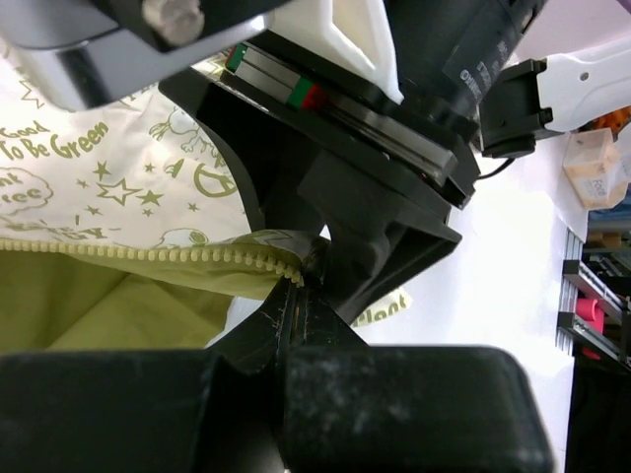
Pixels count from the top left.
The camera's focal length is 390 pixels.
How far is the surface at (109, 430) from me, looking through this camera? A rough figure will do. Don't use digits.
Three centimetres

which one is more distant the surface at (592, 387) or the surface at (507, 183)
The surface at (592, 387)

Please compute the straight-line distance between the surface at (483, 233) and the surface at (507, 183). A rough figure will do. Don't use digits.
Twelve centimetres

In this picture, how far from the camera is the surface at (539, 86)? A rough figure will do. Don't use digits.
Thirty-six centimetres

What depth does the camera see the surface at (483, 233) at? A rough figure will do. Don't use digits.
Fifty-eight centimetres

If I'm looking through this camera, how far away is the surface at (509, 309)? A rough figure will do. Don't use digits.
Sixty-one centimetres

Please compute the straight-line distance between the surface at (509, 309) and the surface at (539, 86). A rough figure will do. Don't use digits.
Thirty-seven centimetres

